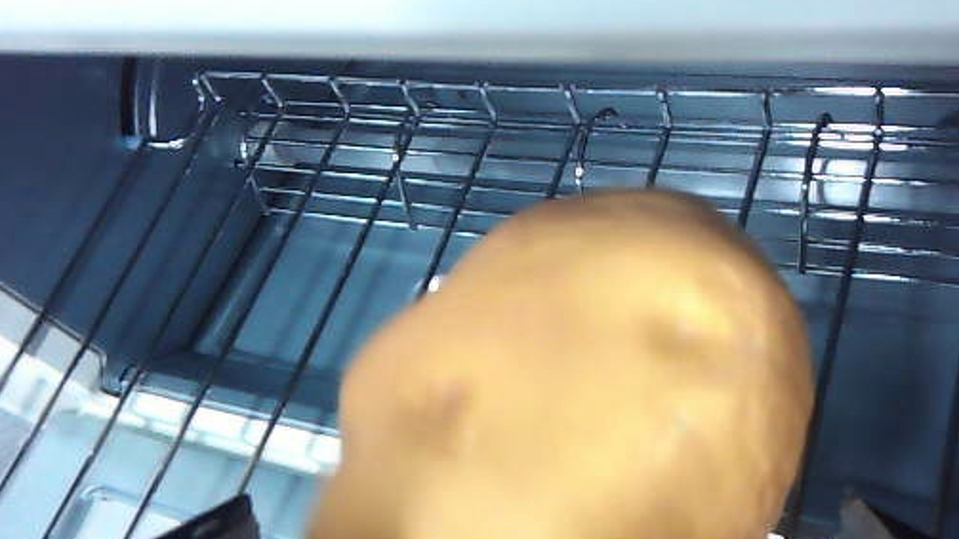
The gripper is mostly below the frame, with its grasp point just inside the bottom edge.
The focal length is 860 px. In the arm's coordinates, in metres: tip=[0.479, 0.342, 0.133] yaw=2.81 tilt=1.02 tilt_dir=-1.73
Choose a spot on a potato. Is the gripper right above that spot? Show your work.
Potato: at (565, 452)
Where the gripper would land: (548, 517)
Error right in the picture ≈ 0.012 m
Error up in the picture ≈ -0.010 m, after correcting for the viewing angle (in raw pixels, the point is above the landing spot)
Picture right, in the arm's axes = (cos(yaw), sin(yaw)) = (cos(2.81), sin(2.81)) = (-0.946, 0.326)
Picture up, in the arm's axes = (-sin(yaw), cos(yaw)) = (-0.326, -0.946)
Move = error right × picture right + error up × picture up = 0.012 × (-0.946, 0.326) + (-0.010) × (-0.326, -0.946) = (-0.008, 0.013) m
Goal = tip + move = (0.479, 0.342) + (-0.008, 0.013) = (0.471, 0.355) m
Distance to move = √((-0.008)² + 0.013²) = 0.015 m
Lined up (within 0.02 m)? 0.015 < 0.02, so yes
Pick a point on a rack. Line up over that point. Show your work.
Rack: at (494, 162)
Where the gripper would land: (548, 517)
Error right in the picture ≈ -0.034 m
Error up in the picture ≈ 0.153 m
Picture right, in the arm's axes = (cos(yaw), sin(yaw)) = (cos(2.81), sin(2.81)) = (-0.946, 0.326)
Picture up, in the arm's axes = (-sin(yaw), cos(yaw)) = (-0.326, -0.946)
Move = error right × picture right + error up × picture up = -0.034 × (-0.946, 0.326) + 0.153 × (-0.326, -0.946) = (-0.018, -0.156) m
Goal = tip + move = (0.479, 0.342) + (-0.018, -0.156) = (0.461, 0.186) m
Distance to move = √((-0.018)² + (-0.156)²) = 0.157 m
Lined up to begin with (within 0.02 m)? 0.157 ≥ 0.02, so no
